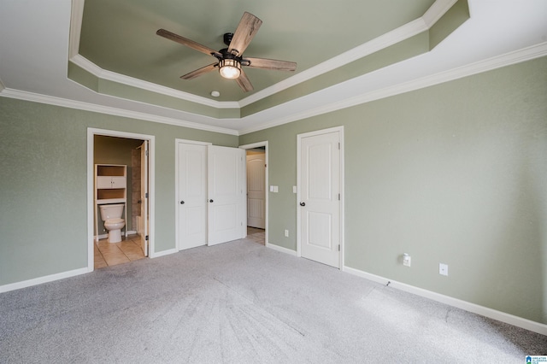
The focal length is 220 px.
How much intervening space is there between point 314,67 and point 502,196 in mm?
2385

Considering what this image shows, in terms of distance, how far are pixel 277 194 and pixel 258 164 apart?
2222 mm

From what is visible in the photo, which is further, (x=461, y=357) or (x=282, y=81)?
(x=282, y=81)

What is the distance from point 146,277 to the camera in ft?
10.00

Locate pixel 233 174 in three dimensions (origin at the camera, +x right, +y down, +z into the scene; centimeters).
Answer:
(-88, -16, 483)

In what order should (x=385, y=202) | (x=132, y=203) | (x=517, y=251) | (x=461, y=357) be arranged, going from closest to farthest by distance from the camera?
1. (x=461, y=357)
2. (x=517, y=251)
3. (x=385, y=202)
4. (x=132, y=203)

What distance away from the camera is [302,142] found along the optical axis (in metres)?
3.77

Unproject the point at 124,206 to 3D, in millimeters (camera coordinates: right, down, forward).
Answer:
(-3525, 576, 5184)

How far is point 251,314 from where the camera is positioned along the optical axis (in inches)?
85.4

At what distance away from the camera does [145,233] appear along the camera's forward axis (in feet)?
12.8

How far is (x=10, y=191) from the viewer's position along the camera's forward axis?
274cm

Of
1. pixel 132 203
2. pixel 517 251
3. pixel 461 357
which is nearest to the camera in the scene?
pixel 461 357

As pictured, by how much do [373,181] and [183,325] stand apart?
2.68 meters

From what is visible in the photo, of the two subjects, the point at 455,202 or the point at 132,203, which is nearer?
the point at 455,202

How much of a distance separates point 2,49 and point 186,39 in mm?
1620

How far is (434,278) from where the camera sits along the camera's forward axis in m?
2.43

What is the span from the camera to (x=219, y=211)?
4.60m

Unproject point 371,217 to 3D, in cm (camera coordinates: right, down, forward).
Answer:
(131, 47, 293)

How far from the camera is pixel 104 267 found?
134 inches

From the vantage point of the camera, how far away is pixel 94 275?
3107 millimetres

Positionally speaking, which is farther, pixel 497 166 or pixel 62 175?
pixel 62 175

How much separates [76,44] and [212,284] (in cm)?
300

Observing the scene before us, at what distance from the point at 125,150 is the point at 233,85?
3686mm
